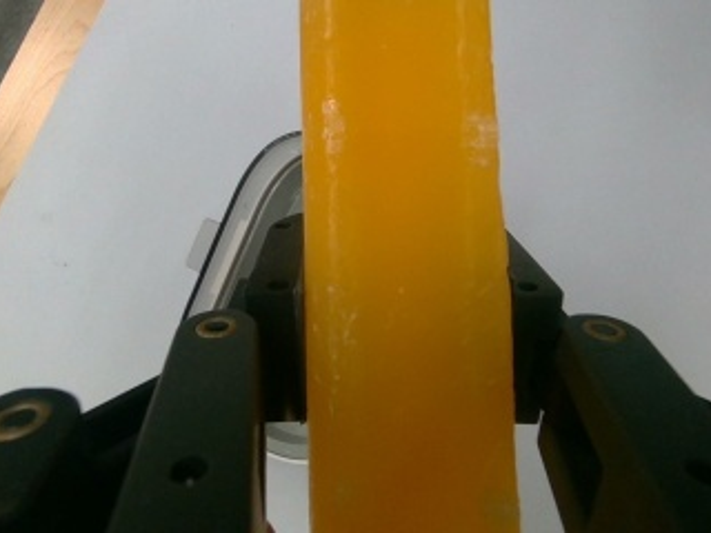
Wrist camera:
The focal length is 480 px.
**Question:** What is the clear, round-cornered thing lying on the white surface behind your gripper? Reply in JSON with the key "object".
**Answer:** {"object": "clear container or lid"}

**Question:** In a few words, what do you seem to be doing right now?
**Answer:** Holding an orange block

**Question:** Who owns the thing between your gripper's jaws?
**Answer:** I can't tell who owns it from the photo.

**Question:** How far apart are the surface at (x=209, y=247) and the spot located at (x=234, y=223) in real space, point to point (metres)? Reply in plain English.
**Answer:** Roughly 0.017 m.

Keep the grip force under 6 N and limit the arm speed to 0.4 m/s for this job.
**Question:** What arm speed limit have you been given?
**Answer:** The arm speed limit is 0.4 m/s.

